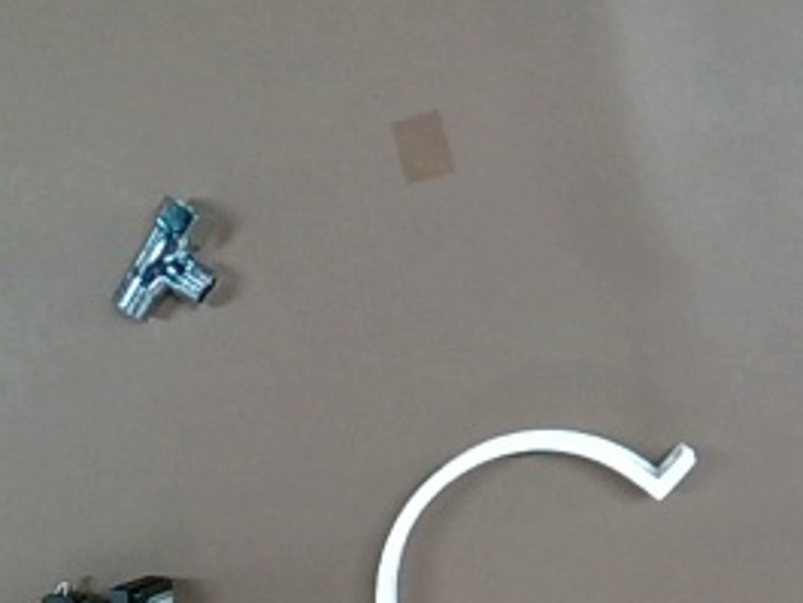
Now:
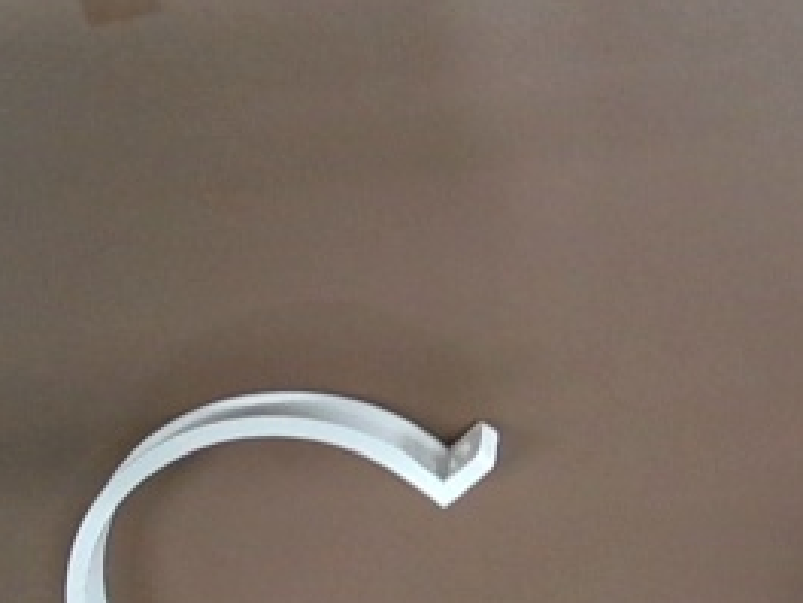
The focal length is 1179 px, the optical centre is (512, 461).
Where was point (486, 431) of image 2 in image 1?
[685, 450]
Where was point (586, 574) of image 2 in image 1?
[769, 567]
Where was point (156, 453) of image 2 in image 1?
[443, 477]
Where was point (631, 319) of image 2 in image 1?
[784, 357]
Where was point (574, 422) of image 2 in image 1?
[749, 440]
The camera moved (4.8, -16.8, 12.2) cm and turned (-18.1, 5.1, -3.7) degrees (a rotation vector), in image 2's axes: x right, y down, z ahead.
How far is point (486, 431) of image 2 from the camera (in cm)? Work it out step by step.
Same point in image 1: (685, 450)
Lens distortion: small
Without the rotation = (685, 450) rotated by (18.1, -5.1, 3.7) degrees = (597, 74)
Shift in y = 74 - 431 = -357 px
Pixels from centre = 74 - 461 = -387 px
Depth = (focal length · move down - pixels from centre · move ahead) / shift = (1179 · (-16.8) - (-387) · 12.2) / (-357) = (-19807.2 - (-4721.4)) / (-357) = -15085.8 / (-357) = 42.3 cm
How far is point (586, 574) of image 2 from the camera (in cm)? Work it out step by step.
Same point in image 1: (769, 567)
Lens distortion: small
Without the rotation = (769, 567) rotated by (18.1, -5.1, 3.7) degrees = (669, 204)
Shift in y = 204 - 574 = -370 px
Pixels from centre = 204 - 461 = -257 px
Depth = (focal length · move down - pixels from centre · move ahead) / shift = (1179 · (-16.8) - (-257) · 12.2) / (-370) = (-19807.2 - (-3135.4)) / (-370) = -16671.8 / (-370) = 45.1 cm
